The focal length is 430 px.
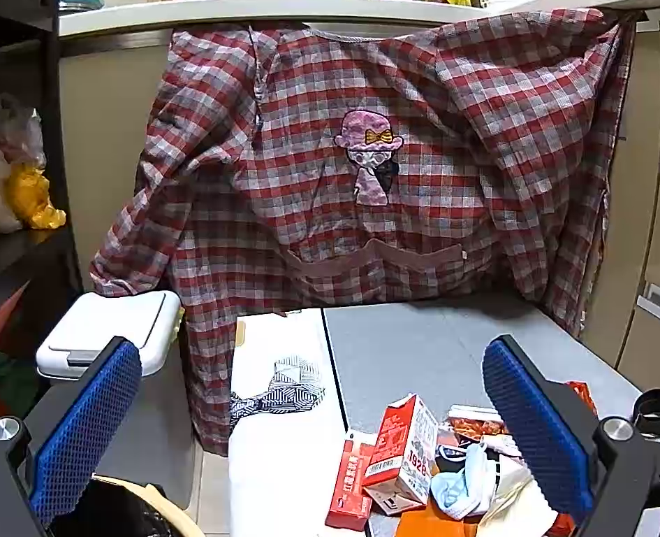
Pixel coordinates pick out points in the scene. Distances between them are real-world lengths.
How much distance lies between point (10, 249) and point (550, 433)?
677mm

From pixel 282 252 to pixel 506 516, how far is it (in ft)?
1.83

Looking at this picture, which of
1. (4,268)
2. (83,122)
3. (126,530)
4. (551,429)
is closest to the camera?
(551,429)

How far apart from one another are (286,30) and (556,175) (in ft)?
1.58

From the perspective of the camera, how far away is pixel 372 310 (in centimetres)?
71.6

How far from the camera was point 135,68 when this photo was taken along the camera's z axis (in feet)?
1.97

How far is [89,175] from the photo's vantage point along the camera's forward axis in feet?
2.11

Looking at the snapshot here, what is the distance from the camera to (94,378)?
89 millimetres

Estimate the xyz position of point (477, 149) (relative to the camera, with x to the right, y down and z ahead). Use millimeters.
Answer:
(211, -163, 570)

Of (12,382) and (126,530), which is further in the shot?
(12,382)

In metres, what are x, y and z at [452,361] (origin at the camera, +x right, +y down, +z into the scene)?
(0.169, 0.131, 0.574)

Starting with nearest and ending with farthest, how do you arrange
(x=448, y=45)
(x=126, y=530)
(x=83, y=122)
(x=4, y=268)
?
(x=126, y=530) < (x=4, y=268) < (x=448, y=45) < (x=83, y=122)

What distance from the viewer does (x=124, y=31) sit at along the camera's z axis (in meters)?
0.58

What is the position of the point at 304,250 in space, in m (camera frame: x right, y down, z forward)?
(-0.042, -0.030, 0.717)

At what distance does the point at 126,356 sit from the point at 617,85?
1.985 feet

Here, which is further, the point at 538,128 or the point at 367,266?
the point at 367,266

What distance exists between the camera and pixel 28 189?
1.898ft

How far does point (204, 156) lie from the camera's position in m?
0.62

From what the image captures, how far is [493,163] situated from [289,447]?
0.45m

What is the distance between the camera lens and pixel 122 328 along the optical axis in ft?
1.86

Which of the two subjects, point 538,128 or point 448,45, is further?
point 448,45

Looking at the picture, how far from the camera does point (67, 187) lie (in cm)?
64.2

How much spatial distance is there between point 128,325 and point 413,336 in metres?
0.42
